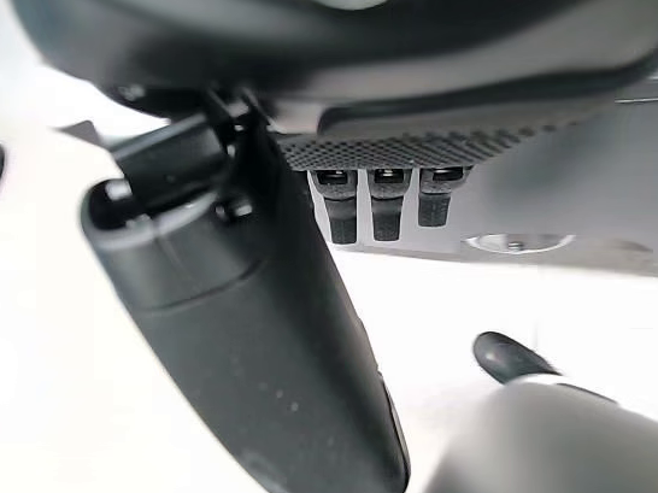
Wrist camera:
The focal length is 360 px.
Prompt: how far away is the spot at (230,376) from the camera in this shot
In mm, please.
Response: It's about 70 mm away.

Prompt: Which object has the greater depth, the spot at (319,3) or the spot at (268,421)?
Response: It would be the spot at (268,421).

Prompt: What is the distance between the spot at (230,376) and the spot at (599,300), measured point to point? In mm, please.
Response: The distance is about 595 mm.

